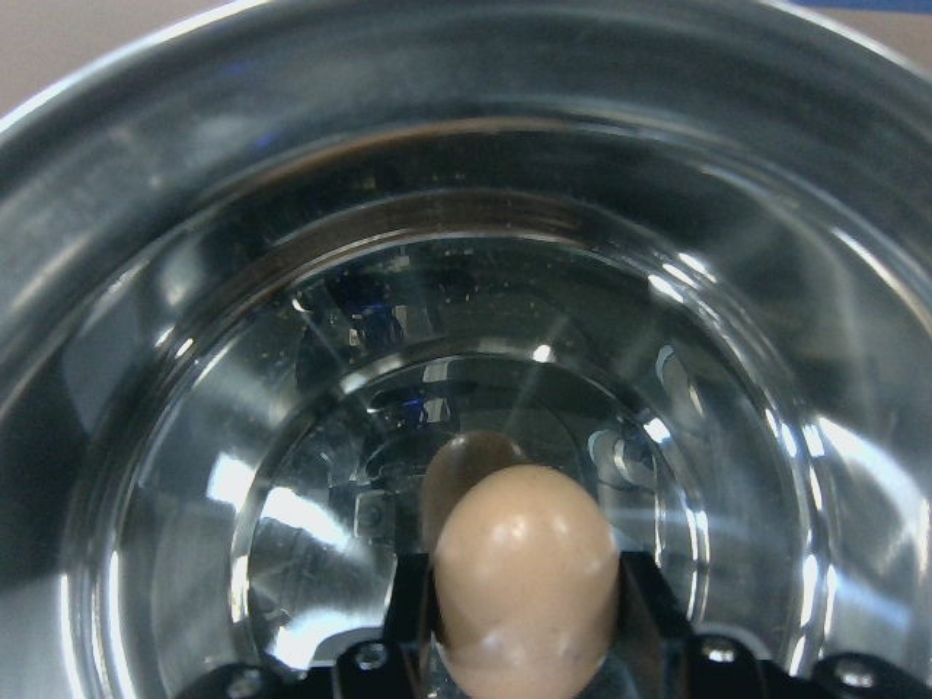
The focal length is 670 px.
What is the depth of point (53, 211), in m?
0.098
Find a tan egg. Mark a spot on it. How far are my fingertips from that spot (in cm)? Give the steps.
Where the fingertips would meet: at (522, 593), depth ≈ 16.0 cm
Tan egg: at (526, 557), depth ≈ 13.6 cm
Forward = object depth - fingertip depth = 13.6 - 16.0 = -2.4 cm
Right of the fingertips ≈ -0.1 cm
Down from the fingertips ≈ -1.6 cm
Distance = sqrt(forward^2 + right^2 + down^2) = sqrt((-2.4)^2 + (-0.1)^2 + (-1.6)^2) = 2.9 cm
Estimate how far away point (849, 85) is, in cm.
10.5
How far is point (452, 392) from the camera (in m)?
0.188
